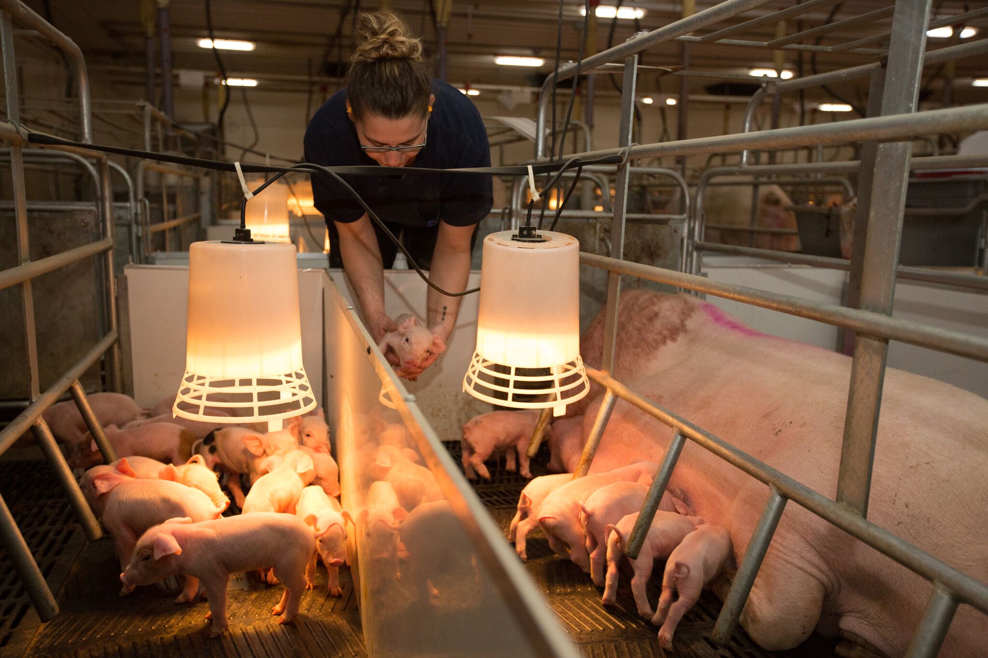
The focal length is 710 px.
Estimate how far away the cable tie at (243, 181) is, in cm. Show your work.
Opposite edges: (234, 162), (250, 200)
True span ≈ 7.2 cm
Apparent span = √((250 - 234)² + (200 - 162)²) = 41 px
Distance from the camera = focal length × true span / apparent span = 710 × 7.2 / 41 = 124.7 cm
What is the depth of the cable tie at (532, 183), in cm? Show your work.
Opposite edges: (526, 165), (536, 200)
True span ≈ 6.9 cm
Apparent span = √((536 - 526)² + (200 - 165)²) = 36 px
Distance from the camera = focal length × true span / apparent span = 710 × 6.9 / 36 = 136.1 cm
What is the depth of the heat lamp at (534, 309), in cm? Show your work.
Opposite edges: (526, 227), (526, 408)
True span ≈ 34.2 cm
Apparent span = 408 - 227 = 181 px
Distance from the camera = focal length × true span / apparent span = 710 × 34.2 / 181 = 134.2 cm
